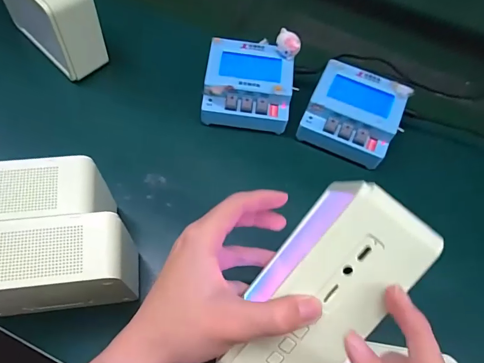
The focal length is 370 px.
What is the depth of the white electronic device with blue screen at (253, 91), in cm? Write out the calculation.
Edges: (203, 80), (292, 92)
Actual span ≈ 10.9 cm
Apparent span = √((292 − 203)² + (92 − 80)²) = 90 px
Depth = focal length × actual span / apparent span = 370 × 10.9 / 90 = 44.8 cm
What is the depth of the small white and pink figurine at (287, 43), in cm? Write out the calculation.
Edges: (276, 38), (300, 50)
Actual span ≈ 3.1 cm
Apparent span = √((300 − 276)² + (50 − 38)²) = 27 px
Depth = focal length × actual span / apparent span = 370 × 3.1 / 27 = 42.5 cm
